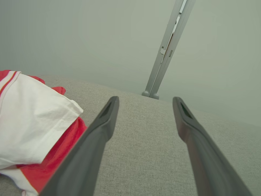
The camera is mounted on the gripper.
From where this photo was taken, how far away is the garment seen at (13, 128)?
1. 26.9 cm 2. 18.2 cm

2. 18.2 cm

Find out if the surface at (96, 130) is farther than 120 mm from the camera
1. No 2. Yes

1. No

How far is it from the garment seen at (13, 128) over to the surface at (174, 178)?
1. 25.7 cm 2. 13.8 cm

1. 25.7 cm

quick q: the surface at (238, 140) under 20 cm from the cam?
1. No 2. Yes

1. No

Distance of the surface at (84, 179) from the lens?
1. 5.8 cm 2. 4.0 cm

1. 5.8 cm

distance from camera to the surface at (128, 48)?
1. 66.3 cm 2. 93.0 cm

1. 66.3 cm

